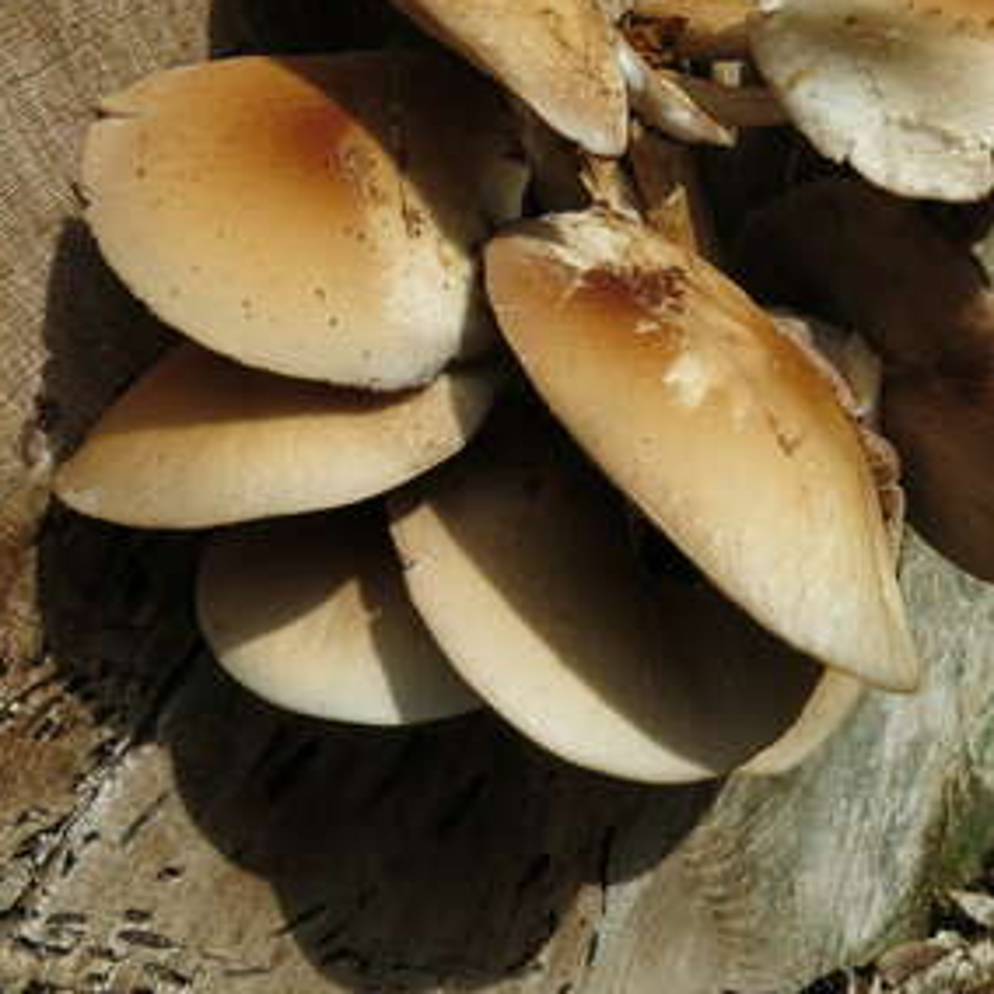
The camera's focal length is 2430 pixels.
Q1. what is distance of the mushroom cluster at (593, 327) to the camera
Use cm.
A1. Roughly 37 cm.

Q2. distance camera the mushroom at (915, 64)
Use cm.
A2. Roughly 40 cm.

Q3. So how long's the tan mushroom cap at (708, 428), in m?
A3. Roughly 0.09 m.

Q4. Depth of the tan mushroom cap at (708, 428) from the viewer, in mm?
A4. Roughly 372 mm.

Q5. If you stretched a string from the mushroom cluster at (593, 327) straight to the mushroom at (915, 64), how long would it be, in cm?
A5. Roughly 7 cm.

